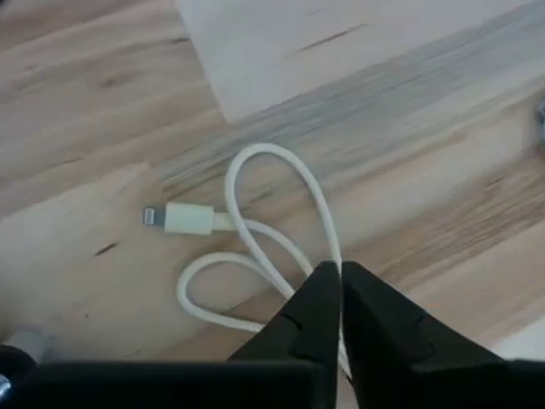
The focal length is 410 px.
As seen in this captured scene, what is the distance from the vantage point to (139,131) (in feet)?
0.441

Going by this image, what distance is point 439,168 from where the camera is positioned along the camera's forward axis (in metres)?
0.155

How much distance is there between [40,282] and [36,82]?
6.3cm

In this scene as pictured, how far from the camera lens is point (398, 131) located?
0.492ft

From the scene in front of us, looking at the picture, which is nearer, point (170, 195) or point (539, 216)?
point (170, 195)

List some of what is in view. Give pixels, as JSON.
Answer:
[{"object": "white cable", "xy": [255, 255]}]

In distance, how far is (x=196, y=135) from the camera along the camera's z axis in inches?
5.42

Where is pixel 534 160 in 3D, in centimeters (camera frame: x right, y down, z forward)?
(11.1, -1.9, 16.2)

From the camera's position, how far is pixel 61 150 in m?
0.131

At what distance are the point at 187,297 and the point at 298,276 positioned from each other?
4.0 centimetres

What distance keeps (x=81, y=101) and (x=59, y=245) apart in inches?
1.82

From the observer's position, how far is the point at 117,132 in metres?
0.133

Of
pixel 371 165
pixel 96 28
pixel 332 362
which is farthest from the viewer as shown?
pixel 371 165

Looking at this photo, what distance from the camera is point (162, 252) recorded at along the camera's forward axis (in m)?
0.141

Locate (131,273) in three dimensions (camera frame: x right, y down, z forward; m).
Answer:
(-0.047, 0.024, 0.140)

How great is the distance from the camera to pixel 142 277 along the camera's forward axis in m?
0.141

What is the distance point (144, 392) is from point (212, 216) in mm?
105

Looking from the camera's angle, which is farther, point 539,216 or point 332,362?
point 539,216
